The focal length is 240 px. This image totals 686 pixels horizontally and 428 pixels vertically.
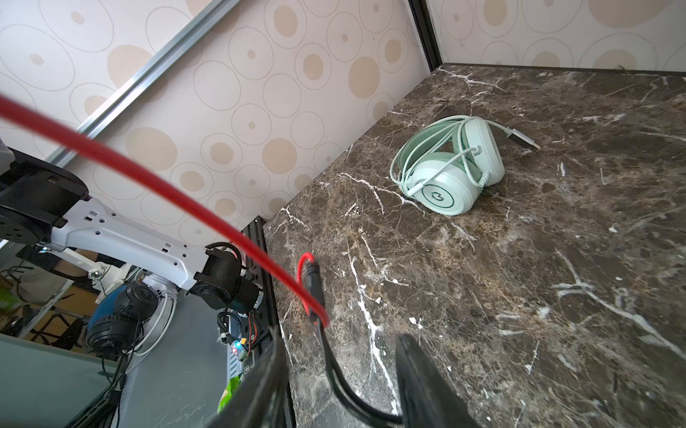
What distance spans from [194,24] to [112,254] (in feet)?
1.504

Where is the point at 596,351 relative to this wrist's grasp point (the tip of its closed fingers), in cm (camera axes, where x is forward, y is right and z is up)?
(13.4, 24.3, -7.5)

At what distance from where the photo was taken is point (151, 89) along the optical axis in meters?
0.554

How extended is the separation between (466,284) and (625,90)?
0.369 meters

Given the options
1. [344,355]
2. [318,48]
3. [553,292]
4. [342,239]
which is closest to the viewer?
[553,292]

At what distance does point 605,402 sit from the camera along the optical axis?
8.23 inches

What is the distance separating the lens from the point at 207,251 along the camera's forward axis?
453 millimetres

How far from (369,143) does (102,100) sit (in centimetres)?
62.7

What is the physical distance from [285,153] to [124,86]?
0.376 meters

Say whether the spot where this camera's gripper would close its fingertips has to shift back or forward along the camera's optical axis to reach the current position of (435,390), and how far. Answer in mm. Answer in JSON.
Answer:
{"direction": "back", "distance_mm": 29}

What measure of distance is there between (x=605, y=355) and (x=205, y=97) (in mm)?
796

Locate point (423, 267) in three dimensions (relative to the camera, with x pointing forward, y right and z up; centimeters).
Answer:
(37.2, 12.6, -8.3)

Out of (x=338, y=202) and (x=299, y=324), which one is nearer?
(x=299, y=324)

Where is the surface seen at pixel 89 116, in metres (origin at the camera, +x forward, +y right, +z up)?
(0.536, -0.565, 0.196)

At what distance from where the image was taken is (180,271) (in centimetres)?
40.8

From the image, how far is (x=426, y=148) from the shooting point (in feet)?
1.652

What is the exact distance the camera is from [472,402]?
25.6 centimetres

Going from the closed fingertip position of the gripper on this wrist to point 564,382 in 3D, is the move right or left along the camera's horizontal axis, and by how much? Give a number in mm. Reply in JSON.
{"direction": "right", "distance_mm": 212}

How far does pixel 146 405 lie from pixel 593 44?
1.123 meters

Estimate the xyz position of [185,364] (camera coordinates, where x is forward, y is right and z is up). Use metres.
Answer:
(0.550, -0.359, -0.330)

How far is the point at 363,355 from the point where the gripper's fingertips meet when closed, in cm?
29.2

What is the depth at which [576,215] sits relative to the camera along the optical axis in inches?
11.88

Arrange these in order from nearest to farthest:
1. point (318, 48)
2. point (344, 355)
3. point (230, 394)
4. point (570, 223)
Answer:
point (570, 223)
point (344, 355)
point (230, 394)
point (318, 48)

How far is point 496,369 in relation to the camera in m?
0.260

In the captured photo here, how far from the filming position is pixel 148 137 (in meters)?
0.592

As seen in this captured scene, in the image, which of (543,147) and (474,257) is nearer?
(474,257)

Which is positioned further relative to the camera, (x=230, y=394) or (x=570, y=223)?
(x=230, y=394)
